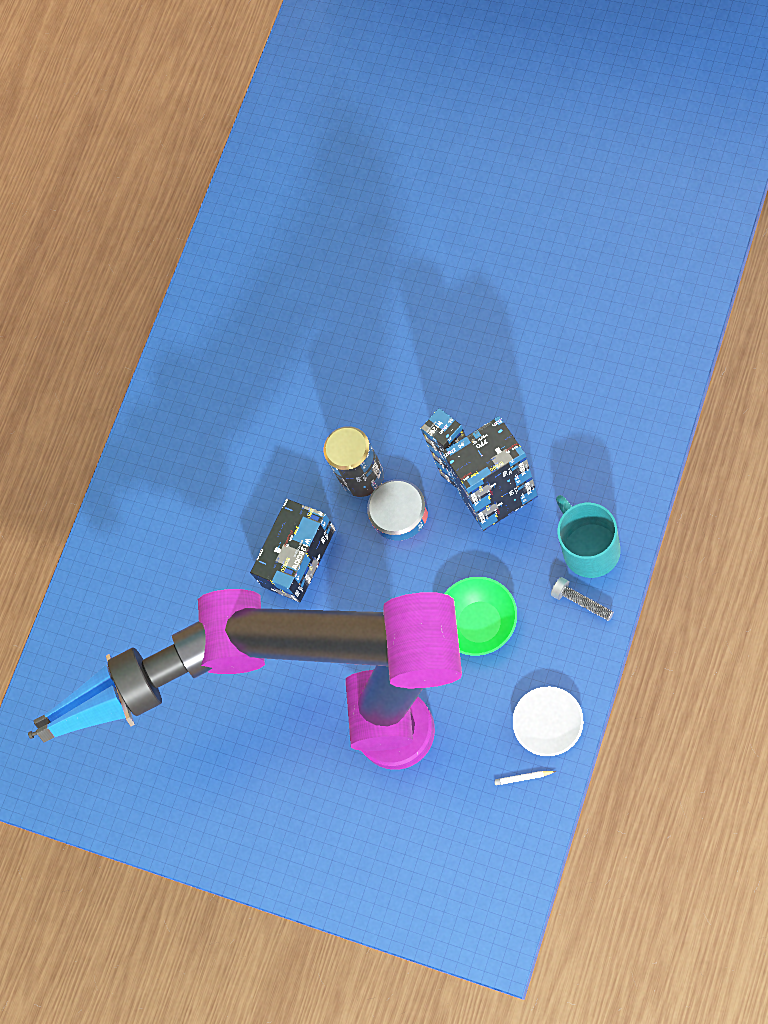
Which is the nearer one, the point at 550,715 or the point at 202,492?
the point at 550,715

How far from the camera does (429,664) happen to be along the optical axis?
189.3 centimetres

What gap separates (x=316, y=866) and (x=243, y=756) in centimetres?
19.0

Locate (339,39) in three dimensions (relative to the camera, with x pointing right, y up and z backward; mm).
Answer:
(-73, 773, -2764)

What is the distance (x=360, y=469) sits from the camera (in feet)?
7.849

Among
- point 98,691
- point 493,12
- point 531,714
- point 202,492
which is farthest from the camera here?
point 493,12

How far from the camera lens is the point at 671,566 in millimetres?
3101

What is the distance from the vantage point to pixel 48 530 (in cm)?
336.1

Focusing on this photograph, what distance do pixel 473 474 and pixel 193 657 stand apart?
449mm

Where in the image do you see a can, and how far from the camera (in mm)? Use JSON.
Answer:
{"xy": [397, 509], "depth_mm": 2435}

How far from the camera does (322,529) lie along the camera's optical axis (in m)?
2.426

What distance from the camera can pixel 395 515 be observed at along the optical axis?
2.432 metres

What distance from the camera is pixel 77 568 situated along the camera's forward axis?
8.320 feet

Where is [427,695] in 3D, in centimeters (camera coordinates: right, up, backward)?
(6.1, -25.8, -237.1)

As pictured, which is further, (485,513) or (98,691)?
(485,513)

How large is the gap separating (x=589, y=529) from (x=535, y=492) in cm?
9.3

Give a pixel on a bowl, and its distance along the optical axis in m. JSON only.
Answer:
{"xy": [482, 614], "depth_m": 2.391}

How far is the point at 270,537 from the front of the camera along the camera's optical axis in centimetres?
241.6

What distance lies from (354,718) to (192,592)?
0.400 metres
